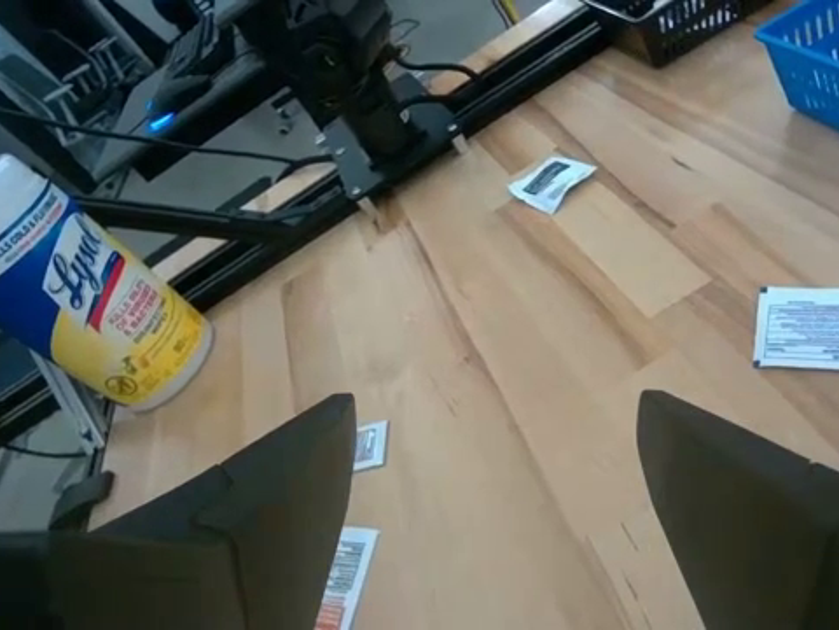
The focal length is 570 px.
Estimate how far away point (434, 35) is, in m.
3.34
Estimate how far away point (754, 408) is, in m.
0.26
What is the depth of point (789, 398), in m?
0.25
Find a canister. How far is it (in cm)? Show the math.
Position in the image: (60, 279)
Edges: (21, 340), (95, 222)
Apparent size = sqrt((95 - 21)^2 + (340 - 222)^2) = 139 px
Physical size: about 10.5 cm
Depth = focal length * physical size / apparent size = 570 * 10.5 / 139 = 43.1 cm
